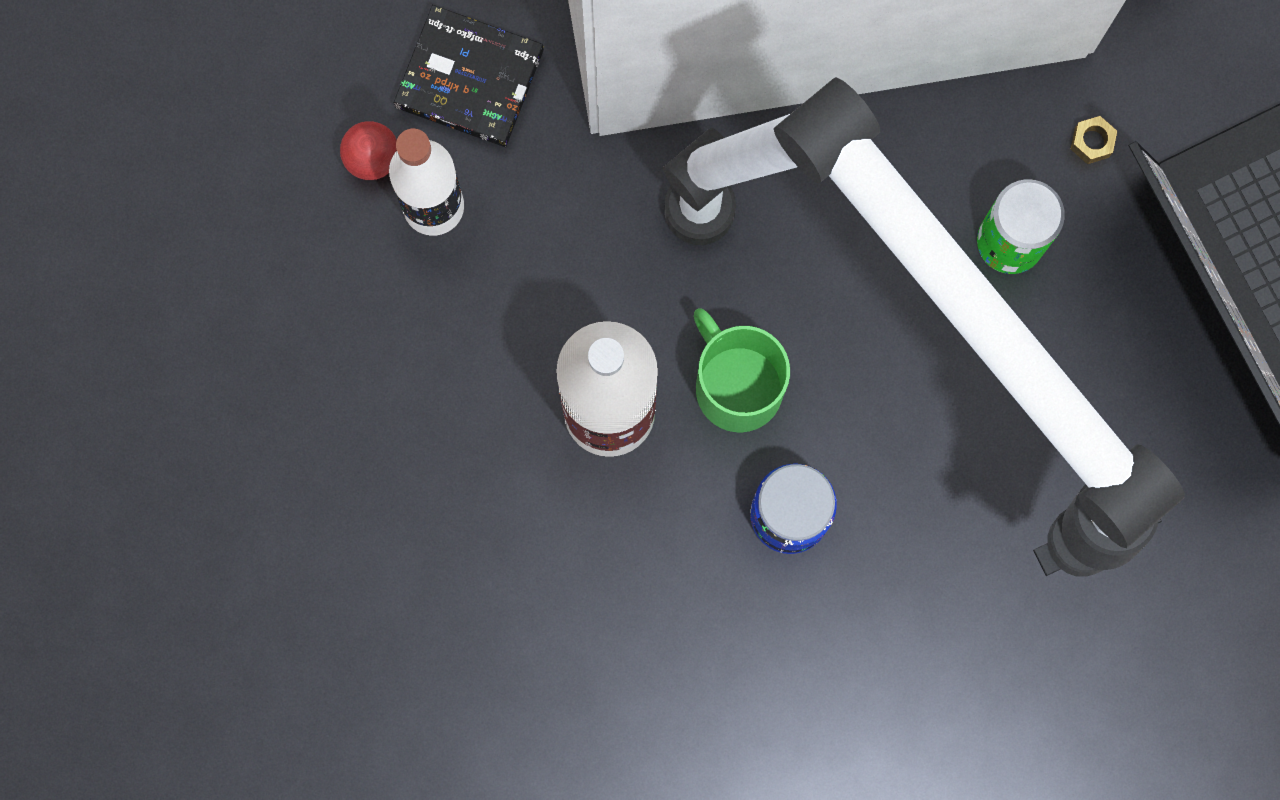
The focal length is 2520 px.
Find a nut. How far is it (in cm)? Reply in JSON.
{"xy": [1103, 131], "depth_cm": 245.6}
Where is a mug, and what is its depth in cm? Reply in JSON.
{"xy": [740, 375], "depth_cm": 242.7}
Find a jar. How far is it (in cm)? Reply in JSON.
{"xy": [793, 508], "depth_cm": 230.0}
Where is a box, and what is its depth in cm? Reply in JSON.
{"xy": [468, 76], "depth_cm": 245.4}
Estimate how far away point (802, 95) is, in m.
2.444
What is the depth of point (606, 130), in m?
2.451
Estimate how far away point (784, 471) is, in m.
2.306
